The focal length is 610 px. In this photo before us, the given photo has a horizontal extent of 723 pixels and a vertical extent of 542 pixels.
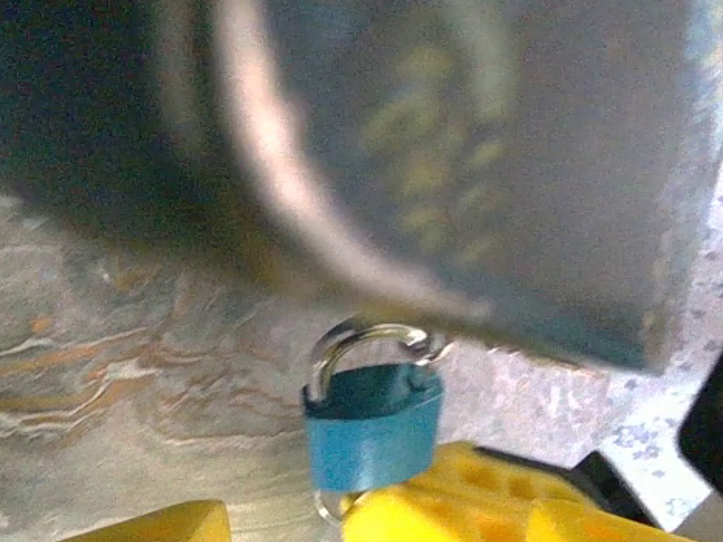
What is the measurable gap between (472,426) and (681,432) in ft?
0.352

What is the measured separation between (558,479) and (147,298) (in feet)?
0.375

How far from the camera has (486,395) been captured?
0.890 feet

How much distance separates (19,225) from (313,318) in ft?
0.243

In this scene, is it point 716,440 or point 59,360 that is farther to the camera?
point 716,440

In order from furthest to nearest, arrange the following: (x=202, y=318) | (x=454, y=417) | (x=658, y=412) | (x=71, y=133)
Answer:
1. (x=658, y=412)
2. (x=454, y=417)
3. (x=202, y=318)
4. (x=71, y=133)

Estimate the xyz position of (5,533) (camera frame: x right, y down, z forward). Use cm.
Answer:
(-5.4, 4.0, 9.0)

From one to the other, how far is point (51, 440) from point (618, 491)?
0.156 metres

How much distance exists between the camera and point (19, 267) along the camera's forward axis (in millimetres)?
85

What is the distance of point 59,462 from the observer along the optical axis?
9.5cm

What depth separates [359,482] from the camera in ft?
0.382

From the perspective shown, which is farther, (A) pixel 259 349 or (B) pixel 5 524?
(A) pixel 259 349

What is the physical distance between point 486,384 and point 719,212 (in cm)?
46.8

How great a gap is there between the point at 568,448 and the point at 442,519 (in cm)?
39.0

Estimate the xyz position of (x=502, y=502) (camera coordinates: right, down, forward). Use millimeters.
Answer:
(32, 52, 133)

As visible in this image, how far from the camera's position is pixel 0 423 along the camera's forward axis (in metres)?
0.086

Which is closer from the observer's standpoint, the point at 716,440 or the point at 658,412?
the point at 716,440

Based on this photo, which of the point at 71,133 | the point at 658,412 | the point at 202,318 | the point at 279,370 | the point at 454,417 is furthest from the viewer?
the point at 658,412

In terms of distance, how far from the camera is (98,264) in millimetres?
96

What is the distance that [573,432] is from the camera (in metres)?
0.475

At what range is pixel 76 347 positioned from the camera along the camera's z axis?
0.311 ft

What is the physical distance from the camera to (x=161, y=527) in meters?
0.078

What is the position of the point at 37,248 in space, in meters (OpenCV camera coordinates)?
(-0.046, -0.003, 0.087)
